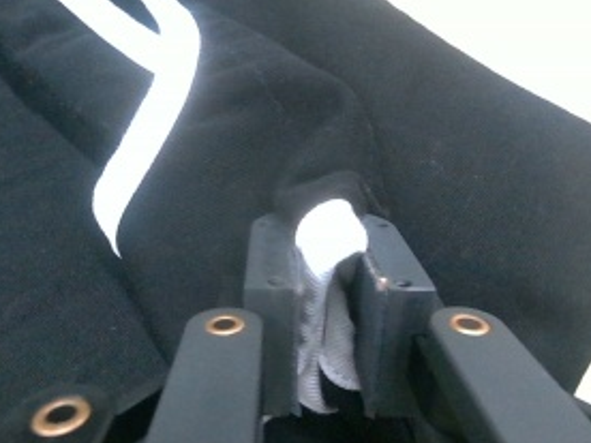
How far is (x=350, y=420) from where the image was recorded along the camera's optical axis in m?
0.09

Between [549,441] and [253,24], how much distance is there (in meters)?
0.15

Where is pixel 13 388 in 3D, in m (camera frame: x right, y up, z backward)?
(-0.054, -0.032, -0.086)

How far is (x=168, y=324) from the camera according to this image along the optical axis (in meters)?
0.09

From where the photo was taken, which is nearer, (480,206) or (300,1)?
(480,206)

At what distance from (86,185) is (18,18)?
78 mm

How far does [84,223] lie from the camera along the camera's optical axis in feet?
0.38

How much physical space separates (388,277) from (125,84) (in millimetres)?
101

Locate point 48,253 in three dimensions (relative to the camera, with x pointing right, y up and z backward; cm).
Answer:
(-5.9, -0.8, -10.8)

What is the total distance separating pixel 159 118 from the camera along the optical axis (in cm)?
12.6

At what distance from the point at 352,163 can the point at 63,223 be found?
0.246 feet

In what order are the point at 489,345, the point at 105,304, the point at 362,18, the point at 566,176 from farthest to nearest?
1. the point at 362,18
2. the point at 566,176
3. the point at 105,304
4. the point at 489,345

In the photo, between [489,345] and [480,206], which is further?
[480,206]

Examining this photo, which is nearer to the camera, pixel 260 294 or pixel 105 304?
pixel 260 294

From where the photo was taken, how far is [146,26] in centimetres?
15.6

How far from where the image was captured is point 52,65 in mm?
143

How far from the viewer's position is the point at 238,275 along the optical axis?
0.10 m

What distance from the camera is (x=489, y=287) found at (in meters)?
0.10

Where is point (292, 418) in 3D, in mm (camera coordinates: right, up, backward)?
(-1, -37, -86)

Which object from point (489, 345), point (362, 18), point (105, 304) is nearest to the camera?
point (489, 345)

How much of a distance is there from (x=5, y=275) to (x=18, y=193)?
2.8 cm

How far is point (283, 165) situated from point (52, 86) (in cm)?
8.0

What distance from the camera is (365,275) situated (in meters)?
0.08
